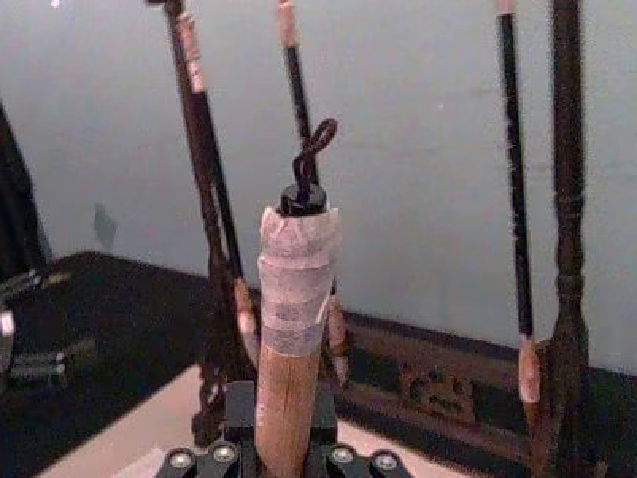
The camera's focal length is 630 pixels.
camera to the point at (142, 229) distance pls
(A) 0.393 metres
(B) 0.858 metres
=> (B)
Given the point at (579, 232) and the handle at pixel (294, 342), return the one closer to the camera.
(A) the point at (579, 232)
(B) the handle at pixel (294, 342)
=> (B)
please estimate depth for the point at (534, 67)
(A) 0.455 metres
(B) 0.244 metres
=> (A)
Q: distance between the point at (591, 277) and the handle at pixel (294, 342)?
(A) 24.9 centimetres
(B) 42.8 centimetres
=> (B)
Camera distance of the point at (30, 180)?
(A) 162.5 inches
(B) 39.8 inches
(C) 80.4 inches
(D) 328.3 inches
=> (B)
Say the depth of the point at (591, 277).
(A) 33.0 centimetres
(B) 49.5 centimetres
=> (B)
